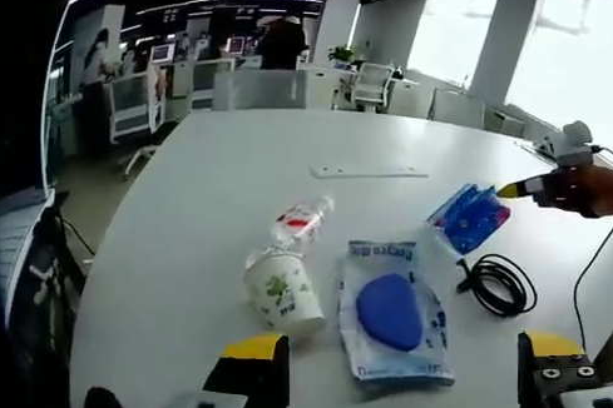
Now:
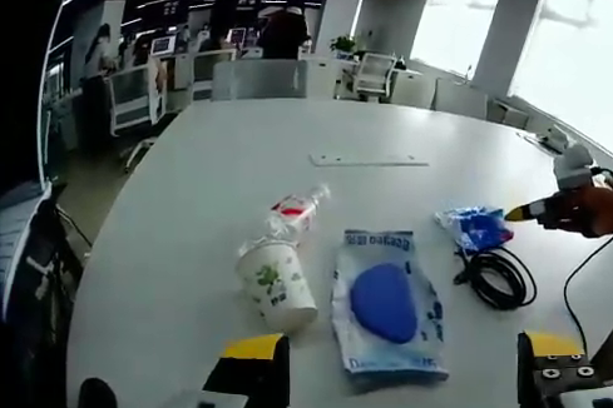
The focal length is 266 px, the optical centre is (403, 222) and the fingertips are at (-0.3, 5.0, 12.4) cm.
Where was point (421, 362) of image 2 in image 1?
[427, 369]
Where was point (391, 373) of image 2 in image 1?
[399, 380]
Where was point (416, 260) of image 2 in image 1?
[419, 270]
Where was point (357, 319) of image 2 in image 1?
[364, 328]
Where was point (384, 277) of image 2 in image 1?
[389, 286]
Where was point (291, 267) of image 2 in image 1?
[298, 278]
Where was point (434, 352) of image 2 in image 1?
[439, 358]
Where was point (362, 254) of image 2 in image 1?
[367, 265]
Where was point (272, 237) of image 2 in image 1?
[279, 248]
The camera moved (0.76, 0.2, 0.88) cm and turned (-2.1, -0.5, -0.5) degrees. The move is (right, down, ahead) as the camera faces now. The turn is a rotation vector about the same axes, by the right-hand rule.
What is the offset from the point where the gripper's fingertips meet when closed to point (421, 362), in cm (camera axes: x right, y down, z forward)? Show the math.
Match in image 1: (427, 369)
Lens distortion: too large to triangulate
Depth by eye ≈ 24.4 cm
Right of the camera ≈ 1.8 cm
Down from the camera ≈ 14.3 cm
Offset = (right, down, depth) - fingertips = (1.8, 14.3, 24.4) - (-0.3, 5.0, 12.4) = (2.1, 9.3, 12.0) cm
Between the fingers? no
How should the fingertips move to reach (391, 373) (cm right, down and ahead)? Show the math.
Match in image 1: (399, 380)
Lens distortion: too large to triangulate
Depth by eye ≈ 21.9 cm
Right of the camera ≈ -1.1 cm
Down from the camera ≈ 14.1 cm
Offset = (right, down, depth) - fingertips = (-1.1, 14.1, 21.9) - (-0.3, 5.0, 12.4) = (-0.8, 9.1, 9.5) cm
Between the fingers? no
